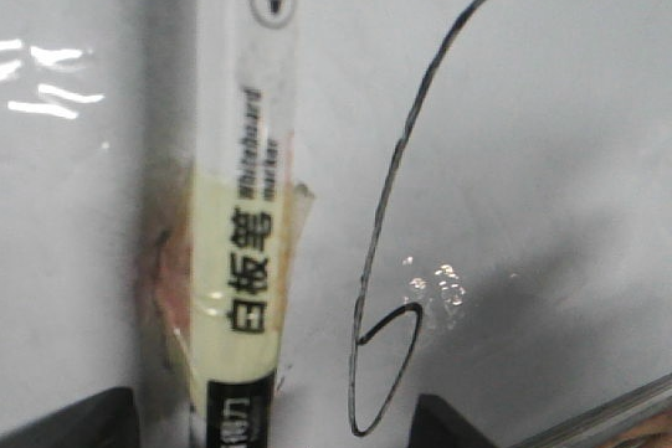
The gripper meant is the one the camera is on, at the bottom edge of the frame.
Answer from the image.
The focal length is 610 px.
How far away does the white board marker at x=236, y=298 sit from the point where this was shot in metres? A rough figure will do. Tell me briefly. -> The camera is 0.11m from the white board marker at x=236, y=298.
Alignment to the white board marker at x=236, y=298, two components please: lateral and vertical. Report lengths in metres. A rough figure will do. Tell me briefly. -> Translate 0.01m to the left and 0.03m up.
